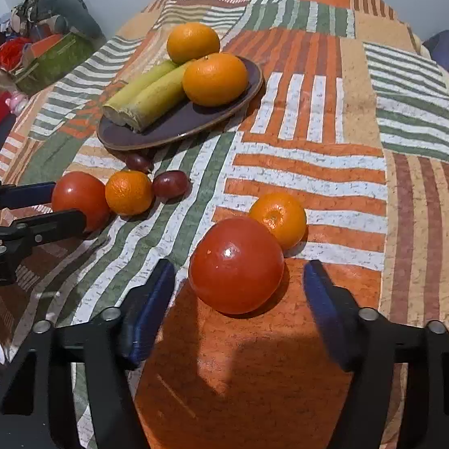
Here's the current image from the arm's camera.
the red tomato @ (236, 263) - width:
1.6 inches
